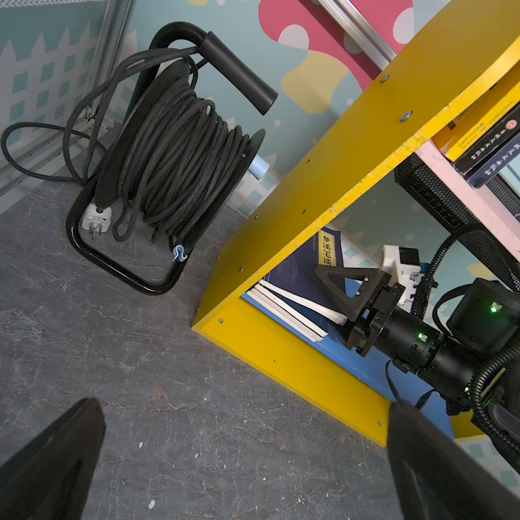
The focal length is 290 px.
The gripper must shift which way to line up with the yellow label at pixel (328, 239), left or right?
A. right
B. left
A
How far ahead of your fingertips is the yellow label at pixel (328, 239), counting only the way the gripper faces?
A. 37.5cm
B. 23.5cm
A
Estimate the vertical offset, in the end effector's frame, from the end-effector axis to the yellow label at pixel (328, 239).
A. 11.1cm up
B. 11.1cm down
B
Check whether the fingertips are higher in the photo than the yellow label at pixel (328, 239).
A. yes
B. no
B
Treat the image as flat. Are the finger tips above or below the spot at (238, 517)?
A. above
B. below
A
